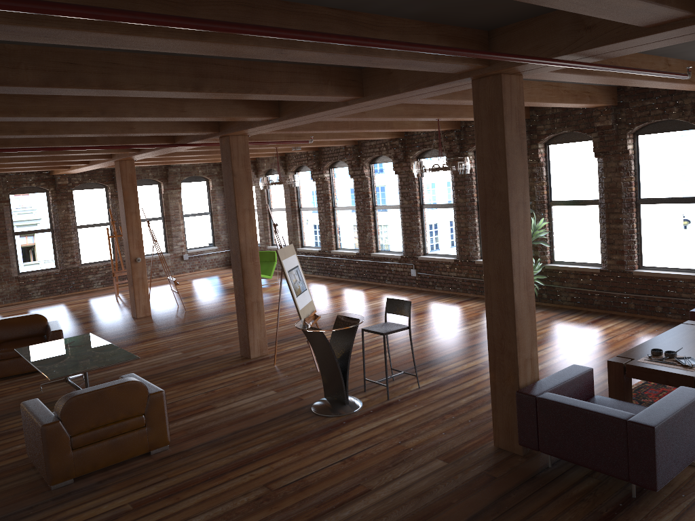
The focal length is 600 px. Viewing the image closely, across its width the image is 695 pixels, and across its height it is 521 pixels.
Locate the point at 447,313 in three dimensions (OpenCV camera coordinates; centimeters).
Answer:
(168, 136, 1008)

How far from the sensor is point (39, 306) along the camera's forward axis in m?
14.0

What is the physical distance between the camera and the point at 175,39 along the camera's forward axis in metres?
3.00

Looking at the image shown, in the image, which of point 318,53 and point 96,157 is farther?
point 96,157

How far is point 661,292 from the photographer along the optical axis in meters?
8.60

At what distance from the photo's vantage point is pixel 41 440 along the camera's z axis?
4924 millimetres

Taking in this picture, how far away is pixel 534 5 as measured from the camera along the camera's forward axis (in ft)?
12.9

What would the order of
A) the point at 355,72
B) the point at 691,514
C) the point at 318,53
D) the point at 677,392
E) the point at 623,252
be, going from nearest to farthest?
1. the point at 318,53
2. the point at 691,514
3. the point at 677,392
4. the point at 355,72
5. the point at 623,252

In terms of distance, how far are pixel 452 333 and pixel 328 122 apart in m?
3.65

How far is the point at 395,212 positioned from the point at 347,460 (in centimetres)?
825

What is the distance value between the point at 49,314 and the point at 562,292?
10.4 m

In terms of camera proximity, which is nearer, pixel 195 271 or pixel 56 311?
pixel 56 311

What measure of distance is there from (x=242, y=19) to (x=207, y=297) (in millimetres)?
10879

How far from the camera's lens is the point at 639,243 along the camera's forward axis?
29.3 ft

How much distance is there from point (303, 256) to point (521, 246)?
1096 cm

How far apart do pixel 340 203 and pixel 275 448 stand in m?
9.36

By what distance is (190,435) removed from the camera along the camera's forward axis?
5.87 m

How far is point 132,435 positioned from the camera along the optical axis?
17.6 ft

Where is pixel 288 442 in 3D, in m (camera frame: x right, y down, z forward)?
(-0.55, 1.93, 5.54)

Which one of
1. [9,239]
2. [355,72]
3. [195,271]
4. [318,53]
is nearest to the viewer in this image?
[318,53]

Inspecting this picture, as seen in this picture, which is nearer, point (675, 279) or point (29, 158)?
point (675, 279)

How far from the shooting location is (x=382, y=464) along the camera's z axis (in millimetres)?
4968

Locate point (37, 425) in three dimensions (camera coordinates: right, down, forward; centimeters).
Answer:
(-257, 160, 500)
